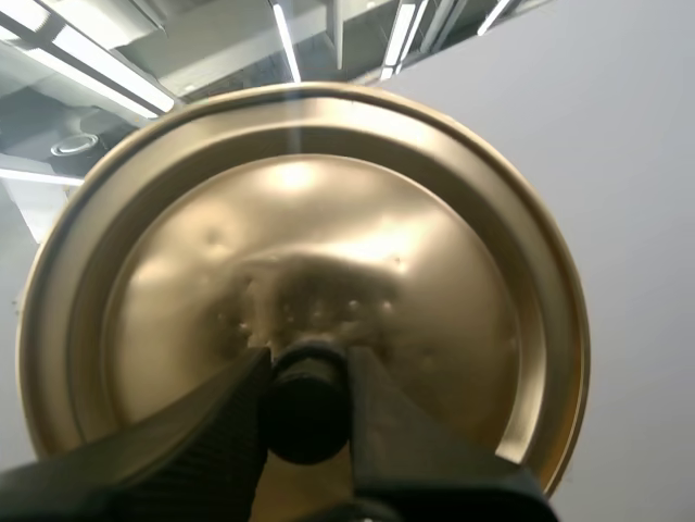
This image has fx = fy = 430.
3D distance between the point at (383, 127) and the point at (649, 305) = 31.5cm
camera depth of the point at (607, 444) = 34.6cm
the point at (383, 127) depth from viewpoint = 11.9cm
